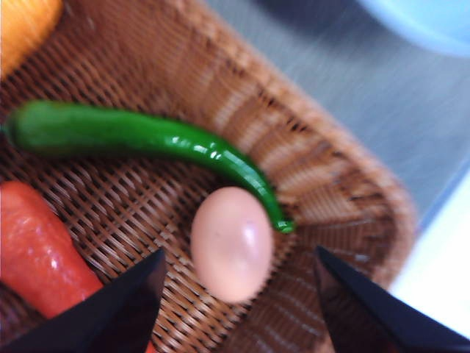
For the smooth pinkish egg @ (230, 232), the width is 1.7 inches.
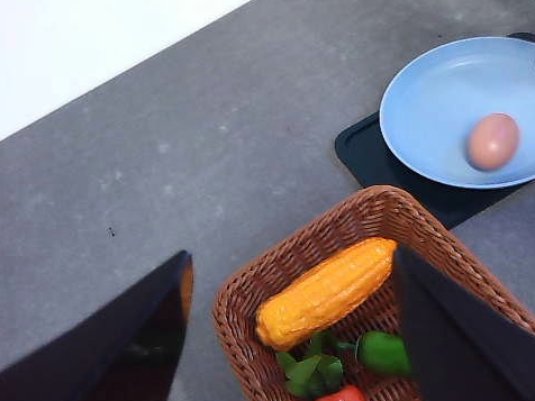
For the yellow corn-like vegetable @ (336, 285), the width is 1.8 inches.
